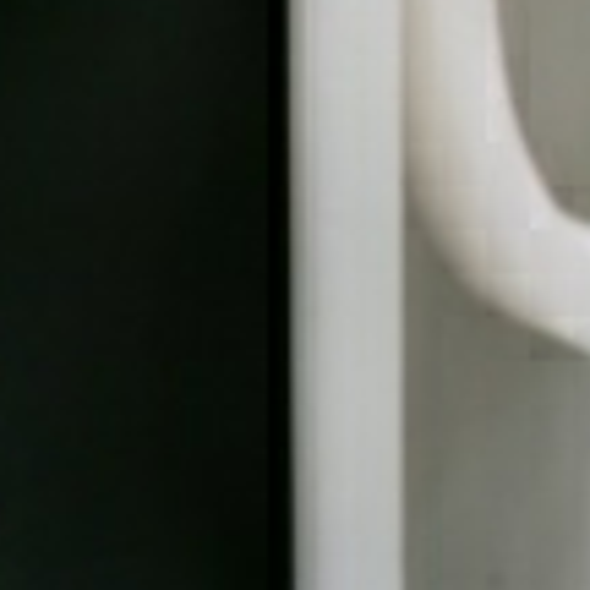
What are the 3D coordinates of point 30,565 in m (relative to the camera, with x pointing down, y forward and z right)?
(0.019, 0.104, -0.032)

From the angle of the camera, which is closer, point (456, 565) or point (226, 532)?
point (456, 565)

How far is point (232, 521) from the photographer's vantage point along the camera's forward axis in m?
0.105

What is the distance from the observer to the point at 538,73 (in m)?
0.081

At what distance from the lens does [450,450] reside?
0.272 feet

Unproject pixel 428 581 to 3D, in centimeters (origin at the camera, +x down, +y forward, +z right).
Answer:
(1.6, 8.3, 1.3)

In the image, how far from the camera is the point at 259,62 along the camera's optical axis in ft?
0.337

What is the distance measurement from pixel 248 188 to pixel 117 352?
0.019 meters

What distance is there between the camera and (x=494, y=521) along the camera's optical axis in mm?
83

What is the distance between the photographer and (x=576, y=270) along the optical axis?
0.064 meters

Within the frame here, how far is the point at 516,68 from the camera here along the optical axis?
3.21 inches

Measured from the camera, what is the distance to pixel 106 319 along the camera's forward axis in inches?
4.07

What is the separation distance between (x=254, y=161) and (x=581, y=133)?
3.8cm

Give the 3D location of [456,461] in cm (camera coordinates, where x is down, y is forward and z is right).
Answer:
(0.9, 8.3, 1.5)

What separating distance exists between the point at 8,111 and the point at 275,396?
0.122 feet

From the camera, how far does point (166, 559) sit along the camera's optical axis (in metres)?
0.105

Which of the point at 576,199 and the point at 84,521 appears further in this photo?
the point at 84,521
